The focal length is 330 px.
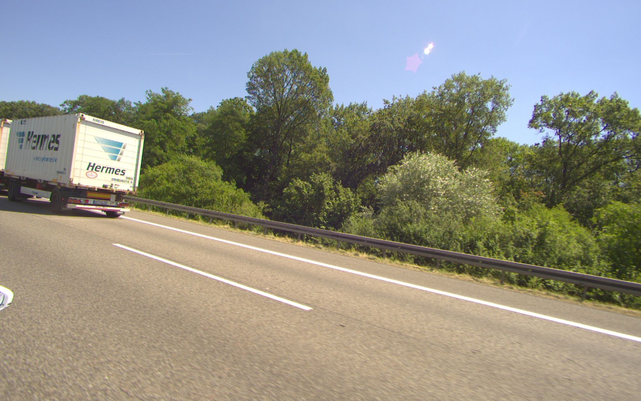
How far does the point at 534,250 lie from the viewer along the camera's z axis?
12.6 metres

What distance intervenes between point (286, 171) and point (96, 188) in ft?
118

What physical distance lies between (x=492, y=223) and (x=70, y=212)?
693 inches

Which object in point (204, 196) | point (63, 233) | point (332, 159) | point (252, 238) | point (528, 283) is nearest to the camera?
point (63, 233)

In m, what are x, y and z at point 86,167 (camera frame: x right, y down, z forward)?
(-8.50, -1.46, 11.88)

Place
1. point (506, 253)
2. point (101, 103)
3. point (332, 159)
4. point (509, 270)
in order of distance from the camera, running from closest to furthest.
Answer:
point (509, 270), point (506, 253), point (332, 159), point (101, 103)

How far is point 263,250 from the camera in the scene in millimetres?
10834

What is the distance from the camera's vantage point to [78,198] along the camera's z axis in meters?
12.4

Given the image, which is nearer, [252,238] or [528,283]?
[528,283]

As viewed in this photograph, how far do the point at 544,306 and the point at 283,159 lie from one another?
56.2 meters

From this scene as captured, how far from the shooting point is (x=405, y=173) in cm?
1861

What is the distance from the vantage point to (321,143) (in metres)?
46.5

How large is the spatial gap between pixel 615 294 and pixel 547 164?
1651 inches

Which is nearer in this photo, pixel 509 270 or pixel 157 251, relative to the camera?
pixel 157 251

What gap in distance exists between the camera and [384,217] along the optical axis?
1614 centimetres

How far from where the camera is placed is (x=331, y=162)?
142 feet

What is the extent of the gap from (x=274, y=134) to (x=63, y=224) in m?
38.4

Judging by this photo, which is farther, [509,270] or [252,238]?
[252,238]

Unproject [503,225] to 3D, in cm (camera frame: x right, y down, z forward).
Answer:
(811, 69, 1475)

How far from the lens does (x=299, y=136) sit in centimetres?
4808

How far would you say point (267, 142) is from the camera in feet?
164

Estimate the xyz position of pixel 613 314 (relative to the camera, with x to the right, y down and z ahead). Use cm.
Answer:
(698, 241, 789)

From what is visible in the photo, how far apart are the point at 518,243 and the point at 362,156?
1417 inches
